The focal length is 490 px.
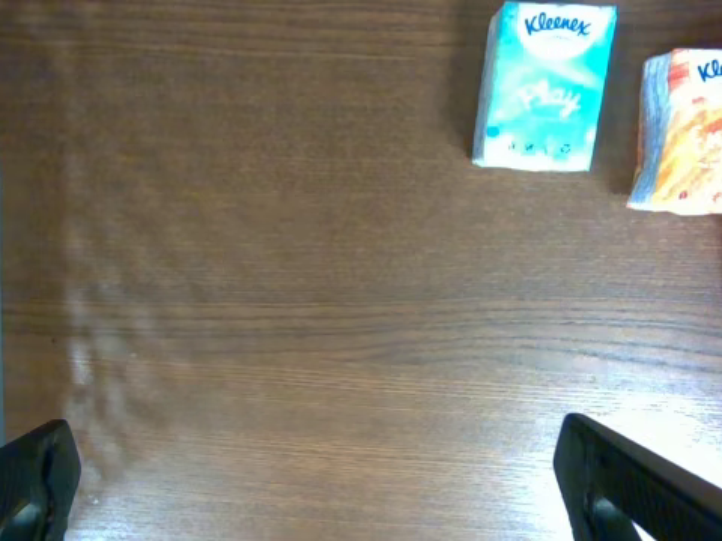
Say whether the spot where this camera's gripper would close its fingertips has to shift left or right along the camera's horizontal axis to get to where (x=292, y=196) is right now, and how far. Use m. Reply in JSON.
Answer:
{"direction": "left", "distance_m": 0.030}

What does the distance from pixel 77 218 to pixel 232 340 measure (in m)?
0.12

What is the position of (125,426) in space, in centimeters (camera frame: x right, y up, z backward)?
(-15.1, -10.0, -30.0)

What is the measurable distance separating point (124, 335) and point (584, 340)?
0.897 feet

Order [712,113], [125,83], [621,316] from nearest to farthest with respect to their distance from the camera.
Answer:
[712,113], [125,83], [621,316]

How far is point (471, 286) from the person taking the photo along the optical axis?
0.933 feet

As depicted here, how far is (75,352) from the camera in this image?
11.46 inches

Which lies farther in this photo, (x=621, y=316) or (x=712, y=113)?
(x=621, y=316)

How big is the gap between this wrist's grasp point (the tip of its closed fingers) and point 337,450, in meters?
0.22

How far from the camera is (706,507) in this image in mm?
67

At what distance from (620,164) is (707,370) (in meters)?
0.13

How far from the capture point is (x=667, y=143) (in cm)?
24.5

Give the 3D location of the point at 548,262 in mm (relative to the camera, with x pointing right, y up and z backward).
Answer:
(104, 5, -282)

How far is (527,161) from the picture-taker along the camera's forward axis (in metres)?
0.25

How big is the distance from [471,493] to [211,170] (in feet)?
0.82

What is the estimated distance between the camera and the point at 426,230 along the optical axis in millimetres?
279

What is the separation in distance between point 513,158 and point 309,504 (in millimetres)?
240

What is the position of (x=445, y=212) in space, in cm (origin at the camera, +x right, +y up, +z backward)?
(4.7, 3.2, -27.7)

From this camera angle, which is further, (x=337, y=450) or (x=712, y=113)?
(x=337, y=450)

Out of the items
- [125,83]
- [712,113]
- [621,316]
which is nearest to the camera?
[712,113]

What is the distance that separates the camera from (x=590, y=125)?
0.24 metres

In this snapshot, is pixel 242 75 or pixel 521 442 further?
pixel 521 442

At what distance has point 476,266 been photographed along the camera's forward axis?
282mm

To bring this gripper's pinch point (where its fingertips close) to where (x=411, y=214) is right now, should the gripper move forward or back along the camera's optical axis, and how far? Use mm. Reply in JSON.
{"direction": "forward", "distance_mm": 182}

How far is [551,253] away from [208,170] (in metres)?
0.20

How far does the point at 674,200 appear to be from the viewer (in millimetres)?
252

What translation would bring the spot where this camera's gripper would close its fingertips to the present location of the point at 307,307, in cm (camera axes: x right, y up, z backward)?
(-2.3, 1.2, -19.2)
